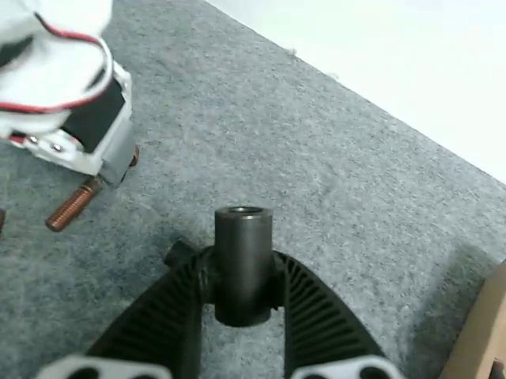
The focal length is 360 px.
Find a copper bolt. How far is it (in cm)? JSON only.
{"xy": [74, 205], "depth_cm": 19.8}
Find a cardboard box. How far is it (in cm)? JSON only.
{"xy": [478, 354], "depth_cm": 18.2}
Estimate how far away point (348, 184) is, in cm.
30.4
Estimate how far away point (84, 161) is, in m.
0.163
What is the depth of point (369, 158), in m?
0.343
